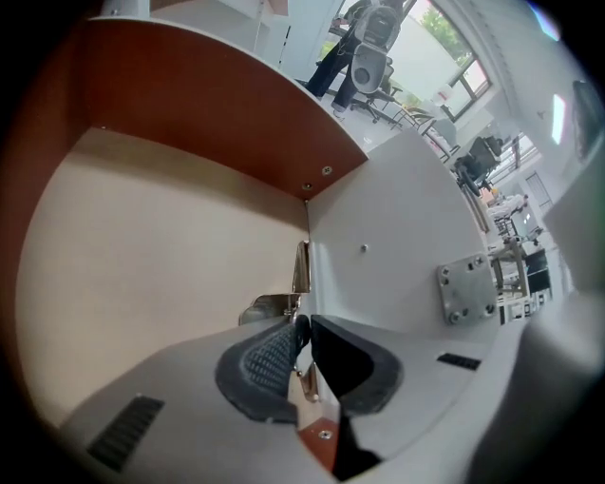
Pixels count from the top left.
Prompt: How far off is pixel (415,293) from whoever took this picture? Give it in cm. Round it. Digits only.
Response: 9

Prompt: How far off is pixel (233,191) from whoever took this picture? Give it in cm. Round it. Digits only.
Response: 12

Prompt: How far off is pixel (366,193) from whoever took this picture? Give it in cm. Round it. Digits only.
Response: 13

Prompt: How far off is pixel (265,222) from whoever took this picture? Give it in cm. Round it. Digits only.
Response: 14

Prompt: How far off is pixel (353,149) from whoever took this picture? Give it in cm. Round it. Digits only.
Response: 12

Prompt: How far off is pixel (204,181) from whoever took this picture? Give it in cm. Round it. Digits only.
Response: 11

